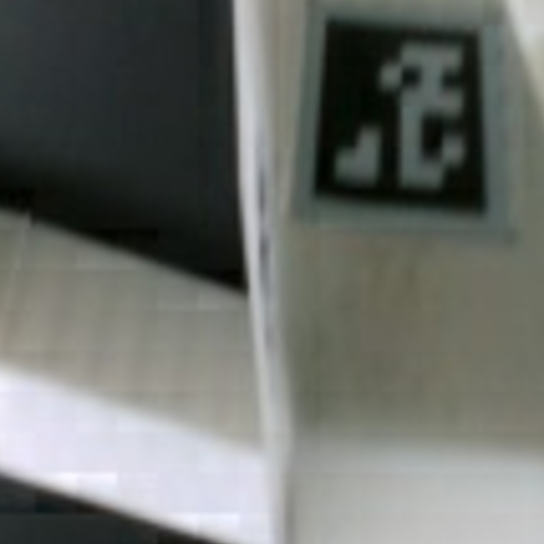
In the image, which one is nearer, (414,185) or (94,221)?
(414,185)

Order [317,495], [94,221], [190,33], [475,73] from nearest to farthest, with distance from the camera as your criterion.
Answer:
[317,495] < [475,73] < [190,33] < [94,221]

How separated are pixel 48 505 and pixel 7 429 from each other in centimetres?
6.1

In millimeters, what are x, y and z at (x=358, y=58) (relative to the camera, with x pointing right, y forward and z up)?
(11, 102, 15)

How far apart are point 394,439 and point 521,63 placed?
0.039 m

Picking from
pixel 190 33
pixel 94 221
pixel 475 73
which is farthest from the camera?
pixel 94 221

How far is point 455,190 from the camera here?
0.301 ft

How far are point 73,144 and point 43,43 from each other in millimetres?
16

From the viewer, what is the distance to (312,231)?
0.293 feet

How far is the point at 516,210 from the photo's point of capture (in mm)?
90

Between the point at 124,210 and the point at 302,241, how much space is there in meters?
0.122

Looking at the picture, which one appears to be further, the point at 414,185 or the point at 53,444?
the point at 53,444

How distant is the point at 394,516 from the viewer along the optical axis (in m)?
0.080

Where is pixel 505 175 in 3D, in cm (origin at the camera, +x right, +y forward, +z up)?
(2.7, 9.3, 0.6)

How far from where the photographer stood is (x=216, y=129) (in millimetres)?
192

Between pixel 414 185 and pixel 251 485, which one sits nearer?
pixel 414 185

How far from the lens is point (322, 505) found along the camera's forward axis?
0.081 metres

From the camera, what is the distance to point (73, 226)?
0.207 metres

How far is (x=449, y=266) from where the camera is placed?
3.41 inches

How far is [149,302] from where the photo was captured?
201 millimetres

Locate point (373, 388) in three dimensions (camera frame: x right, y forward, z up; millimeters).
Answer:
(10, 80, -7)
